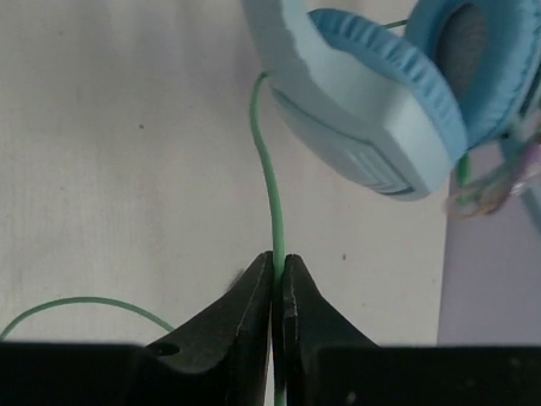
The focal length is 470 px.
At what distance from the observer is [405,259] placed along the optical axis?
57.9 centimetres

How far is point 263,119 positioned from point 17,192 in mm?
200

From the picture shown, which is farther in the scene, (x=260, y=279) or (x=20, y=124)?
(x=20, y=124)

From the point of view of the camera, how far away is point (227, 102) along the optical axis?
0.381m

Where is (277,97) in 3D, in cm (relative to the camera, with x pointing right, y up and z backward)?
(0.3, 4.9, -21.8)

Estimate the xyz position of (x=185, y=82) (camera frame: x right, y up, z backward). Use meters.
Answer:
(-0.063, 0.090, -0.354)

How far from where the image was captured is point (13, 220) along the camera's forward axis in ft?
0.952

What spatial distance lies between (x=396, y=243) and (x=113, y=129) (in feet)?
1.211

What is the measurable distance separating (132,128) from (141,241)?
0.082 m

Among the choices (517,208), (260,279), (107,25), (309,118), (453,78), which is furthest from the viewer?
(517,208)

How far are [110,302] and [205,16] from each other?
0.224m

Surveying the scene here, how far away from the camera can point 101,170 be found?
1.055 ft

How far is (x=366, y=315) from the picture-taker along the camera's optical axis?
0.540 m

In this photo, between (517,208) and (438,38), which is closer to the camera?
(438,38)

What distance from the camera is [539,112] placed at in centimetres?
24.6

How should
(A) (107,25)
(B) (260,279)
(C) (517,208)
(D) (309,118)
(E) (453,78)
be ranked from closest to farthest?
(B) (260,279) → (D) (309,118) → (E) (453,78) → (A) (107,25) → (C) (517,208)

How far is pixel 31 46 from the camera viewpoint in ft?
0.938

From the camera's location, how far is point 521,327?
22.66 inches

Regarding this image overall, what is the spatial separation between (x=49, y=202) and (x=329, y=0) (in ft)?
1.011

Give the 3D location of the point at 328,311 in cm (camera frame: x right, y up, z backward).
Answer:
(1.2, -2.2, -9.4)

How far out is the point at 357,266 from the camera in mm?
518

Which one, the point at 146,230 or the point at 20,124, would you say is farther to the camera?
the point at 146,230

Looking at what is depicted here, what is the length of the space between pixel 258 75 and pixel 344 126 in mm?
211
